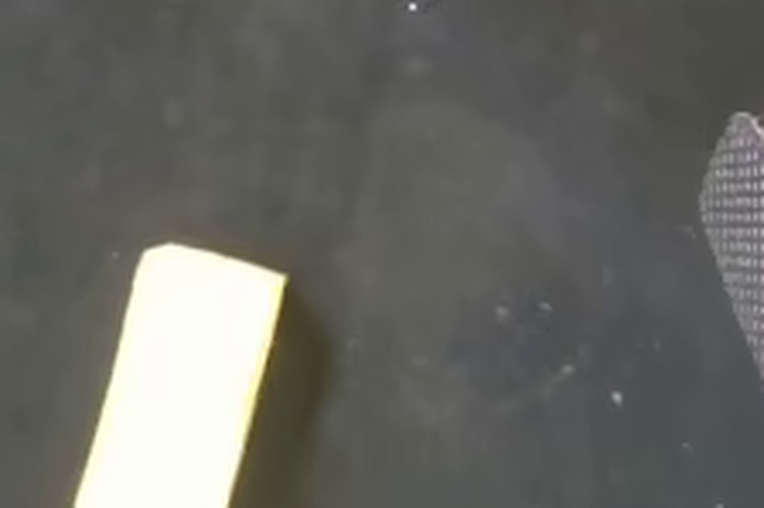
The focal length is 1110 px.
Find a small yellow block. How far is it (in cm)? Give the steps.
Position in the image: (202, 311)
Edge pixels: (103, 410), (242, 446)
Size in pixels = sqrt((242 - 103)^2 + (446 - 410)^2) = 144 px
Actual size: about 2.7 cm
Depth = focal length * actual size / size in pixels = 1110 * 2.7 / 144 = 20.8 cm
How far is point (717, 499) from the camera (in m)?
0.229
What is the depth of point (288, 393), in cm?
23.9
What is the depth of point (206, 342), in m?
0.208
